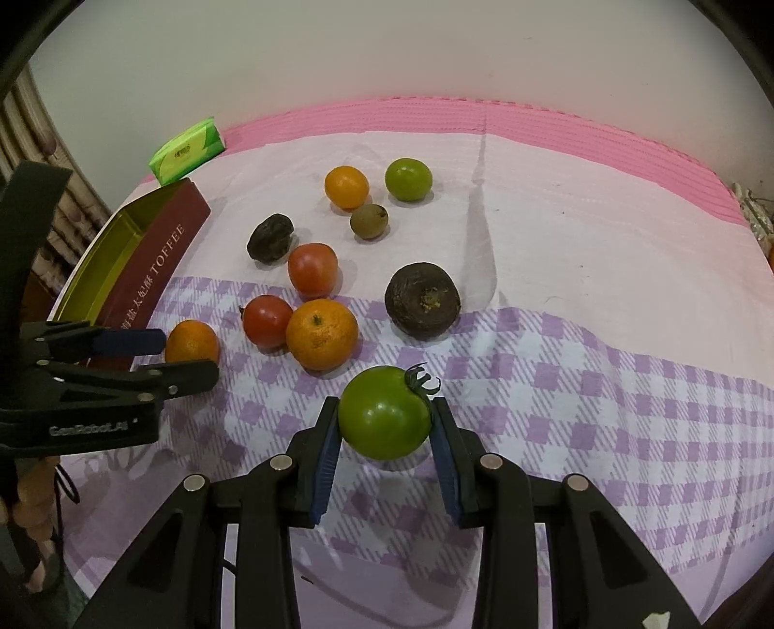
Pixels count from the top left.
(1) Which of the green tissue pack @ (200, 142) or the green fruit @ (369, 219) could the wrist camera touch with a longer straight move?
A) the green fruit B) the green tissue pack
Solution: B
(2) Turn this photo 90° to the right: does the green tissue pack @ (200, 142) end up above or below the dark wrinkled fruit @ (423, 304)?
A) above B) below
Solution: A
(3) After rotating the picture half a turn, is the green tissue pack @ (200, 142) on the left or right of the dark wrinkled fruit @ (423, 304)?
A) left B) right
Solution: B
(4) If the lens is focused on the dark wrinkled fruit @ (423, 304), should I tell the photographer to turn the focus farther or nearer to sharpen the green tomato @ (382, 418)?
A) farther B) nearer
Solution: B
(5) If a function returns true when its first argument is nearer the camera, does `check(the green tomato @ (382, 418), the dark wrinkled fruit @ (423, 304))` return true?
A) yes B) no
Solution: A
